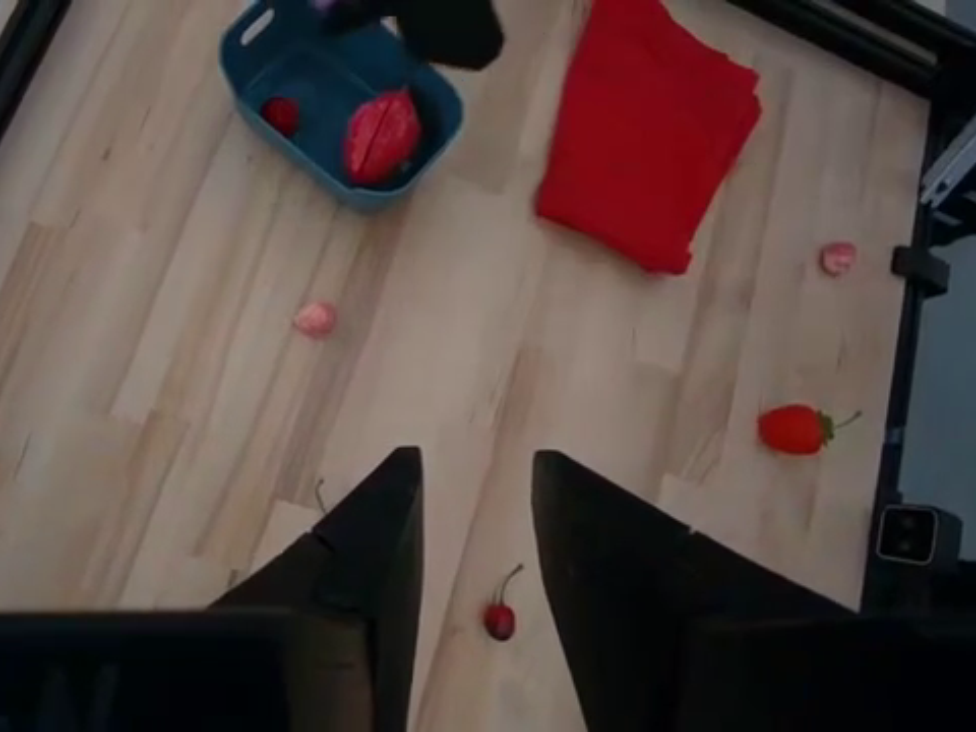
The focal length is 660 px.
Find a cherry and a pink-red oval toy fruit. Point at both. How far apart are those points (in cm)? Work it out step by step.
Cherry: at (501, 619), depth: about 44.5 cm
Pink-red oval toy fruit: at (383, 135), depth: about 45.4 cm
Gap in the image plane: about 34.0 cm
Depth gap = 45.4 - 44.5 = 0.9 cm
Straight-line distance = sqrt(gap in the image plane^2 + depth gap^2) = sqrt(34.0^2 + 0.9^2) = 34.0 cm
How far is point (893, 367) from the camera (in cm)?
57.5
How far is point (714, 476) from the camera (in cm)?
51.7
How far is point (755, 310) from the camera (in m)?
0.551
